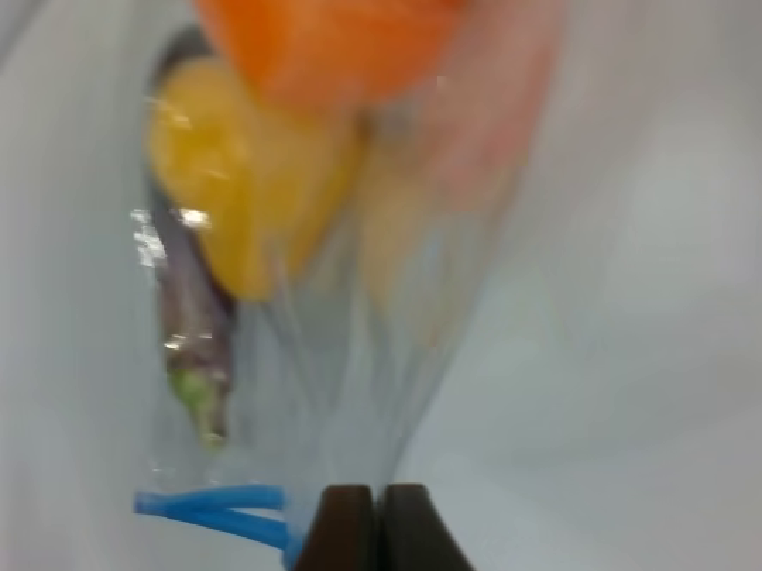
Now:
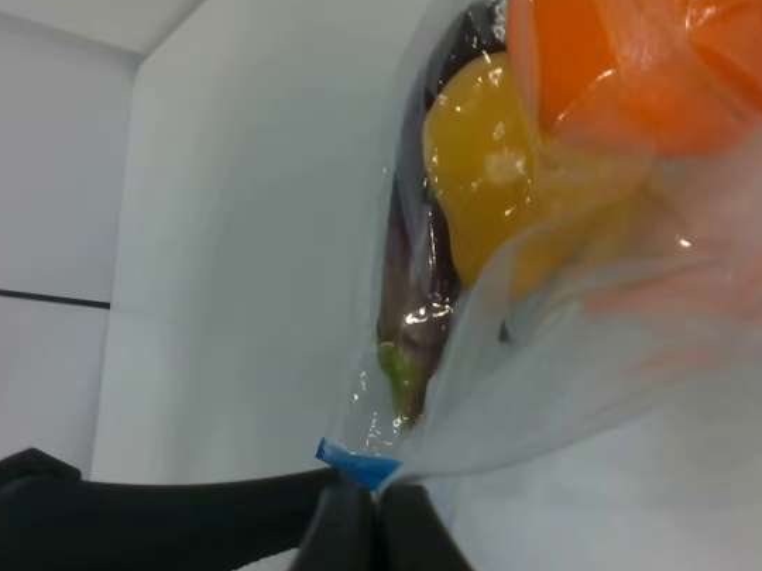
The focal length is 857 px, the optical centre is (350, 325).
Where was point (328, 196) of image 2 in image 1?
[138, 255]
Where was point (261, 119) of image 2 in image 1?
[68, 184]
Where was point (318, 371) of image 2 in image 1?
[155, 434]
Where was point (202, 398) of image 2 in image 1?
[56, 479]
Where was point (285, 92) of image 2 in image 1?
[85, 154]
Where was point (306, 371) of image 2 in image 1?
[145, 436]
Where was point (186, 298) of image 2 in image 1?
[27, 377]
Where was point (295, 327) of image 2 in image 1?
[129, 393]
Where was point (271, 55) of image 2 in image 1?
[67, 119]
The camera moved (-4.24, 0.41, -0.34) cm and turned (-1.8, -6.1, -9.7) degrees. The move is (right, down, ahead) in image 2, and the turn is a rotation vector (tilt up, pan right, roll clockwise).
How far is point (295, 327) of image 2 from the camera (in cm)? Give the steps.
In image 1: (129, 393)
Lens distortion: small
With the camera's turn undone = (129, 393) rotated by (1.8, 6.1, 9.7) degrees = (218, 335)
Parallax in x = 218 − 295 = -77 px
Pixels from centre = 218 − 350 = -132 px
Depth = (focal length × move right − pixels from centre × move ahead) / parallax = (857 × (-4.24) − (-132) × (-0.34)) / (-77) = (-3633.68 − 44.88) / (-77) = -3678.56 / (-77) = 47.8 cm
